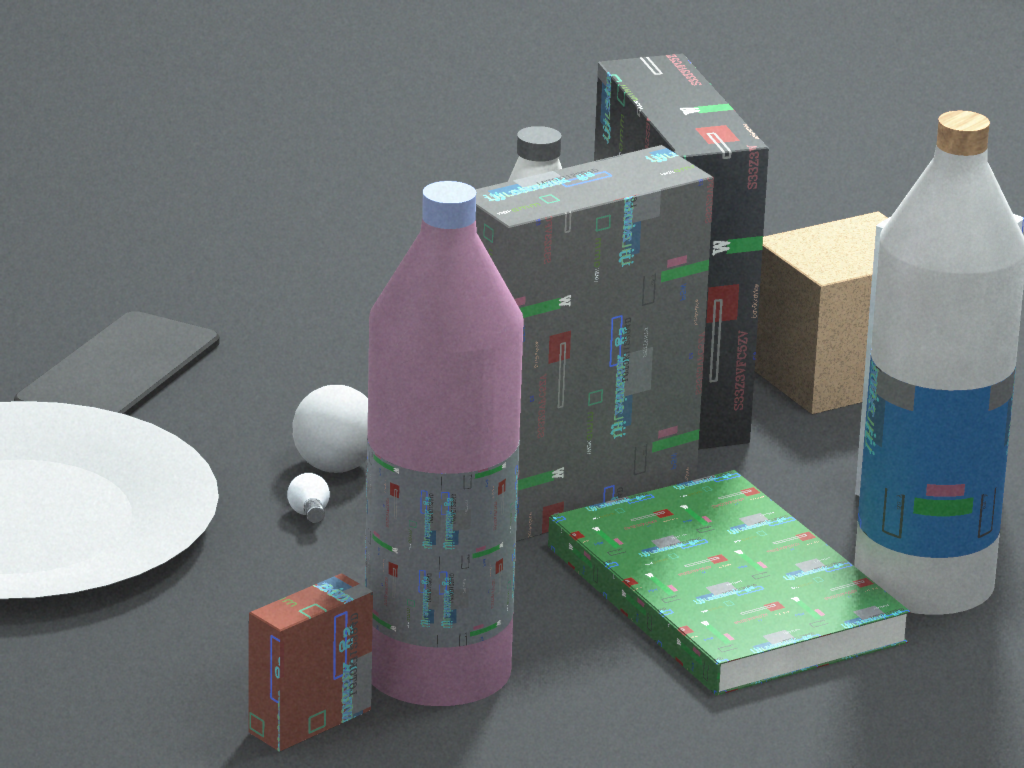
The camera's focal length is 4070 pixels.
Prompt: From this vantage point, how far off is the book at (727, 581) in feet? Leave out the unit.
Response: 8.2

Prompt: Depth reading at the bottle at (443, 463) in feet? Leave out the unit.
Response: 7.6

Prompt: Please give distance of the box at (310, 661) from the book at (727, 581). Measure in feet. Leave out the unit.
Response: 1.0

